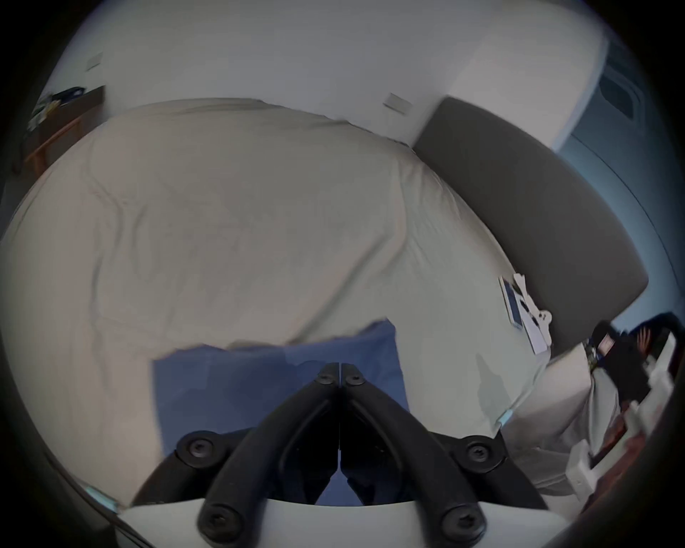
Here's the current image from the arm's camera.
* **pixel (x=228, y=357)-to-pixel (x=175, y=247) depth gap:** 4.3 cm
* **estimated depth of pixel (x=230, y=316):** 18.9 cm
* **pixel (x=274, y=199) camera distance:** 32.7 cm
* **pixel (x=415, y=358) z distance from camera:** 24.3 cm
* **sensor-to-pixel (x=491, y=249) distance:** 61.5 cm
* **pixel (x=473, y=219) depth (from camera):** 72.7 cm
